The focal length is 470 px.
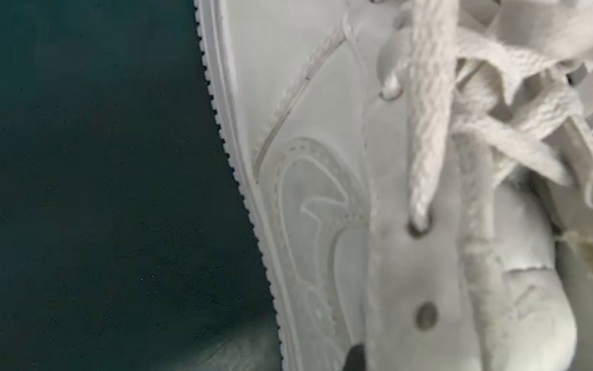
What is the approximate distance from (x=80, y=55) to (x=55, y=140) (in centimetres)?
2.5

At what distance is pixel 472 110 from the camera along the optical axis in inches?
3.22

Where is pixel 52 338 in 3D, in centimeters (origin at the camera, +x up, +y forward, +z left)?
(-3.9, 15.6, 6.7)

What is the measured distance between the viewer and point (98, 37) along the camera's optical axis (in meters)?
0.15

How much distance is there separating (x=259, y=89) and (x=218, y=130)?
0.124 feet

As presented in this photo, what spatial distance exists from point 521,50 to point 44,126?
0.14 m

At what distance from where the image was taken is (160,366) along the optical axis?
0.16 metres

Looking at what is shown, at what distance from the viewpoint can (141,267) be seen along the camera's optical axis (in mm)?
160

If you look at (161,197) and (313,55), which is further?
(161,197)

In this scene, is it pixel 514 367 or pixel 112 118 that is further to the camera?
pixel 112 118

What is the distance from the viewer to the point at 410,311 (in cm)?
7.3

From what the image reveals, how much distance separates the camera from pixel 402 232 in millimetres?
78

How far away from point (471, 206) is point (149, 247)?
11.2cm

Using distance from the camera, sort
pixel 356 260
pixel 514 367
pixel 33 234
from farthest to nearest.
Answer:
pixel 33 234, pixel 356 260, pixel 514 367

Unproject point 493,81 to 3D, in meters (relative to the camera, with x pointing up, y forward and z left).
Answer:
(0.019, 0.084, -0.039)

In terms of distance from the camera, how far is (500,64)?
0.08 metres

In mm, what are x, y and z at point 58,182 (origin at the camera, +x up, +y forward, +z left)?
(3, 154, 67)

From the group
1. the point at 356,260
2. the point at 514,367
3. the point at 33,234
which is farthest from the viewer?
the point at 33,234

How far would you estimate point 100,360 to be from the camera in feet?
0.52

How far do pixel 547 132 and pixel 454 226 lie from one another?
29mm

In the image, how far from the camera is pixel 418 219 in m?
0.08

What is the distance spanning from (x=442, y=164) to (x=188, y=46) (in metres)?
0.11

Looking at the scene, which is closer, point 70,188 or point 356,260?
point 356,260
